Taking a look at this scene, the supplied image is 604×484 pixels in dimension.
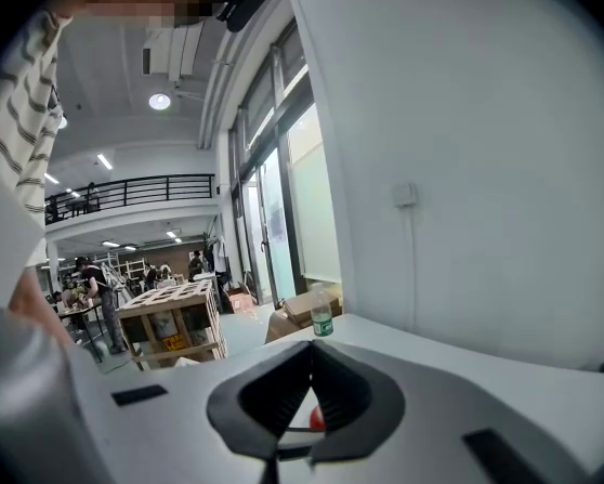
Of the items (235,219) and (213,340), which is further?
(235,219)

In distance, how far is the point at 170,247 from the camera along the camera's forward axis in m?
5.558

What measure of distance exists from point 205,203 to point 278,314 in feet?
15.474

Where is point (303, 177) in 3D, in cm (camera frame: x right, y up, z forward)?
(1.2, 66.4, 162.5)

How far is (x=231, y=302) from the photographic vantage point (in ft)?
9.046

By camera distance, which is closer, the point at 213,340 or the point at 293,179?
the point at 213,340

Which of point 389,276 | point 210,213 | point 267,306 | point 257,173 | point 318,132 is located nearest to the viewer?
point 389,276

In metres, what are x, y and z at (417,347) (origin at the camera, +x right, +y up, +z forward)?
(0.361, -0.326, 0.381)

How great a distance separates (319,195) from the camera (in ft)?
4.726

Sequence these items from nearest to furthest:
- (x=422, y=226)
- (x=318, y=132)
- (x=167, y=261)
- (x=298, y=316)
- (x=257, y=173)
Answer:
(x=422, y=226)
(x=298, y=316)
(x=318, y=132)
(x=257, y=173)
(x=167, y=261)

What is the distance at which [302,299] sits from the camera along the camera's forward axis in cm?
87.8

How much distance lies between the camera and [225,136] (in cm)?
393.2

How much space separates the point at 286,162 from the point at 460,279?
188.0cm

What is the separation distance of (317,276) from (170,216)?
4.736 meters

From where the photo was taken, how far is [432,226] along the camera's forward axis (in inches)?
18.49

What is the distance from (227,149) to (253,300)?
12.726ft

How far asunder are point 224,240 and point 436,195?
13.029 ft

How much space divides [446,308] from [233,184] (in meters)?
4.230

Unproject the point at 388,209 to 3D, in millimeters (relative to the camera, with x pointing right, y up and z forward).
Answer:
(345, 137, 608)

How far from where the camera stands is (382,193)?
0.621 meters

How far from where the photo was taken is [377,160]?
622 mm

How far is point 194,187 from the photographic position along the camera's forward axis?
4384mm

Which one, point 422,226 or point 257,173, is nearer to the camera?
point 422,226
